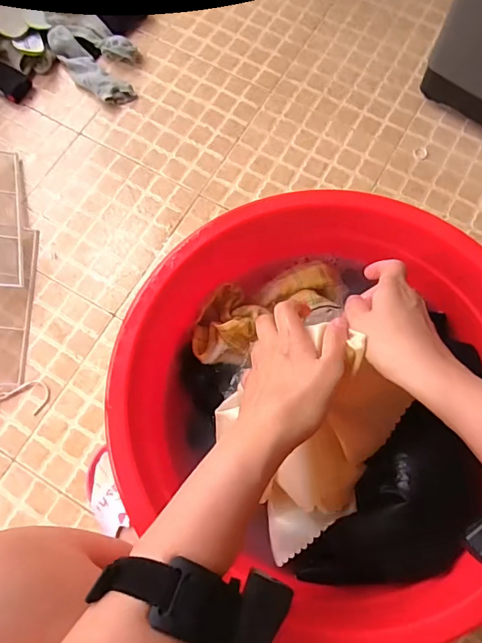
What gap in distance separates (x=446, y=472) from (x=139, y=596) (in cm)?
29.1

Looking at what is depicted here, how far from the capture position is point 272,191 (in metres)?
0.95

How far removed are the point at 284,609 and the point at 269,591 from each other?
0.01 m

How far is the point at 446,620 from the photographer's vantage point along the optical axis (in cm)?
35.0

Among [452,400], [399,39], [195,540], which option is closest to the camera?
[195,540]

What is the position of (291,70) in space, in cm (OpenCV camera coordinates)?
(11.2, -56.3, 102.4)

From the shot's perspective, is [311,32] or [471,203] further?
[311,32]

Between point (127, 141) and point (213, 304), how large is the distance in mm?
644

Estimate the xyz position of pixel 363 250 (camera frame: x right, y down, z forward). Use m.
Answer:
(0.130, -0.075, 0.486)

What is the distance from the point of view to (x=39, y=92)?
3.333 feet

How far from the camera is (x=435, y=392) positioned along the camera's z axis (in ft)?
1.02

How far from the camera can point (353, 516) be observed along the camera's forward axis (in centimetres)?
41.7

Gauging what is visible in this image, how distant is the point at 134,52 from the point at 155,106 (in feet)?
0.45

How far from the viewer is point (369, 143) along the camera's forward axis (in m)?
0.96

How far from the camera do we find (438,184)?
3.058ft

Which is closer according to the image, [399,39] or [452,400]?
[452,400]

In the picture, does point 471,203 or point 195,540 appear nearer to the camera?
point 195,540

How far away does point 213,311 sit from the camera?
1.634 feet

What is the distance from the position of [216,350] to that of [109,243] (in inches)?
20.61

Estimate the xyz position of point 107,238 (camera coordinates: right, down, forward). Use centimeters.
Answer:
(-26.7, -16.6, 91.6)

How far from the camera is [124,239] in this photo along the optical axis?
91.6cm

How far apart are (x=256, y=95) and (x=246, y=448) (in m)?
0.91

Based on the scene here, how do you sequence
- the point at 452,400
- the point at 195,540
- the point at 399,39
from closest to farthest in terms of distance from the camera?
the point at 195,540 → the point at 452,400 → the point at 399,39
